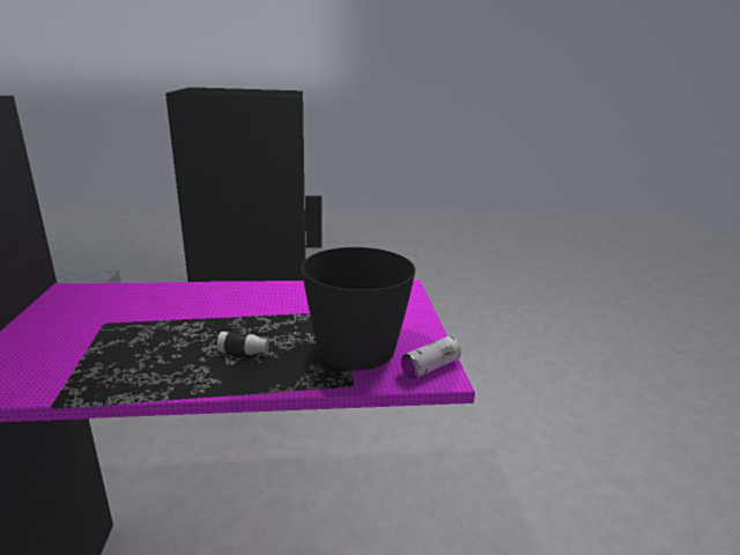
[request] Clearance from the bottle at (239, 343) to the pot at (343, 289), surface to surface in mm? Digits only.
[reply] 100
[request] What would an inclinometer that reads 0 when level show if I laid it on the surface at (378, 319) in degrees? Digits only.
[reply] 81
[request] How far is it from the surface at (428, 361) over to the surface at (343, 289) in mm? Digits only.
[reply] 238
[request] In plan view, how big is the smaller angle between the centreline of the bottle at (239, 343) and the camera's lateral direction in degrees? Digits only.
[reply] 8
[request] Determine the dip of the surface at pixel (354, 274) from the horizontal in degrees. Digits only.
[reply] 81
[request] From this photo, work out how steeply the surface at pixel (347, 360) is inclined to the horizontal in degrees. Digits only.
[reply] 79
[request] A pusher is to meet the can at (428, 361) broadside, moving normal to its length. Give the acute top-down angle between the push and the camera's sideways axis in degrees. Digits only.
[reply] 51
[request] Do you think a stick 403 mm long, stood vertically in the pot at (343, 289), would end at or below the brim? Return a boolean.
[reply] false
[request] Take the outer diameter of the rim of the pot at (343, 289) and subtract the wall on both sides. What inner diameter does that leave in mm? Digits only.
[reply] 235
